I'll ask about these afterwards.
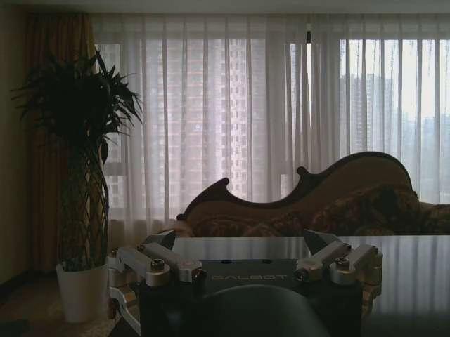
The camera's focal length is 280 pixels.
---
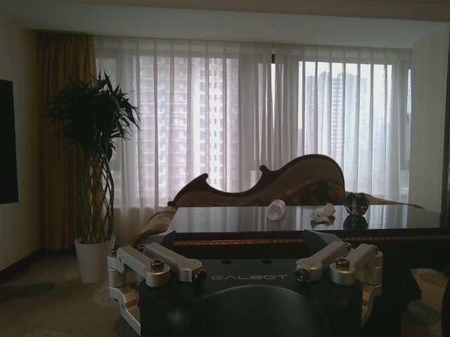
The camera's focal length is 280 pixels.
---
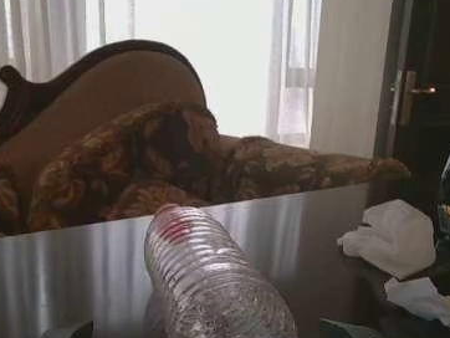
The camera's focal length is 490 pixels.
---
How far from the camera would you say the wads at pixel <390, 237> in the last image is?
44cm.
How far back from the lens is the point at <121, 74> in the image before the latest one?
298cm.
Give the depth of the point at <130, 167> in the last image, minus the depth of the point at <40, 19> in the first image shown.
-74cm.
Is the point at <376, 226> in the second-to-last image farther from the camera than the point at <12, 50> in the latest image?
No.
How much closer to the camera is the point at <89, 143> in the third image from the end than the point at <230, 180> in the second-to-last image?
137cm.
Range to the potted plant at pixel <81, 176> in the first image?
181cm.
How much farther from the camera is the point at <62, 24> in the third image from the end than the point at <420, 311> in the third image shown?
199cm.
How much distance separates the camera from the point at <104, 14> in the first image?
240cm.
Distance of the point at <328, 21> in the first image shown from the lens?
254cm.
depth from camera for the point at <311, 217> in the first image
178cm.
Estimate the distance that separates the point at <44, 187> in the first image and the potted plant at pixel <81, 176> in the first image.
77cm.
